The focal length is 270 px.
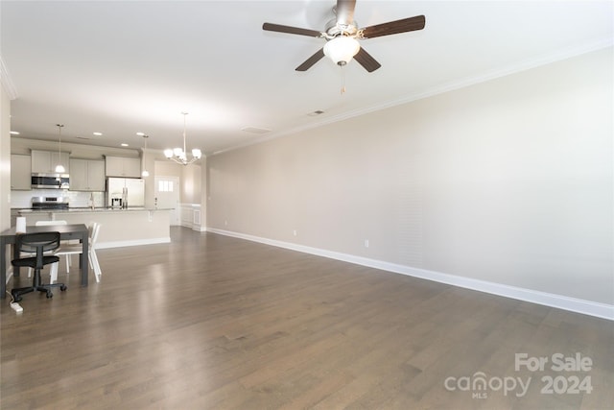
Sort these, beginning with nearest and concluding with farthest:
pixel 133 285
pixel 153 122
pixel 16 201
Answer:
pixel 133 285, pixel 153 122, pixel 16 201

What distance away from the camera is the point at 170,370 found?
6.45 ft

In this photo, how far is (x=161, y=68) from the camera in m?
3.38

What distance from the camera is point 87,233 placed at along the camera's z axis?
3846 mm

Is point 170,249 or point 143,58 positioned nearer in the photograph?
point 143,58

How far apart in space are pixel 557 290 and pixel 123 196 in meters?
9.99

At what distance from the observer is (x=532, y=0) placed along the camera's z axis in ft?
7.48

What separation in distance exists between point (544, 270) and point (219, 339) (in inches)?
147

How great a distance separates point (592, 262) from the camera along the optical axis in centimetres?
296

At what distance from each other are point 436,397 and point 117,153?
33.1 ft

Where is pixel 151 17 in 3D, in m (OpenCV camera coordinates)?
(-1.41, -1.69, 2.45)

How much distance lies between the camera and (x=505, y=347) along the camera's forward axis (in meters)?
2.33

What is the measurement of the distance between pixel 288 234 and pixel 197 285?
9.92 feet

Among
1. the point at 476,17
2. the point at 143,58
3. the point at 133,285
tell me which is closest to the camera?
the point at 476,17

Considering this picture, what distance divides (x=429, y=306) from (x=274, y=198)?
4685mm

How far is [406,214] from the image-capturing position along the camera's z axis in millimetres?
4426

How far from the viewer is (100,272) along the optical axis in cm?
421

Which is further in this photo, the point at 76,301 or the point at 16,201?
the point at 16,201

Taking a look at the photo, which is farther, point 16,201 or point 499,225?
point 16,201

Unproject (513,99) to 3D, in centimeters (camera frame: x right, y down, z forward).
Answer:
(260, -133, 342)

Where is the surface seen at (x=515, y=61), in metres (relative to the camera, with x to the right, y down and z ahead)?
(2.54, -1.74, 3.30)

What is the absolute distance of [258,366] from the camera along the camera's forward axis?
203 cm

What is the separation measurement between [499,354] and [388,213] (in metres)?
2.66
